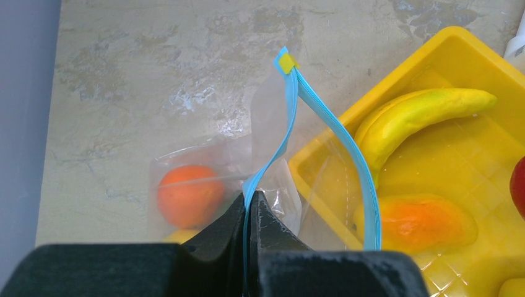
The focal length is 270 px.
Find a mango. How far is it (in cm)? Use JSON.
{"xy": [427, 224], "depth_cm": 25.7}
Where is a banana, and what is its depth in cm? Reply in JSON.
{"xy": [423, 107], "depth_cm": 26.0}
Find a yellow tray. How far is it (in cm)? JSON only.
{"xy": [452, 162], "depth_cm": 31.4}
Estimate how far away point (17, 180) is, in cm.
37.7
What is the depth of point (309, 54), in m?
0.365
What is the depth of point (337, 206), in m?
0.318
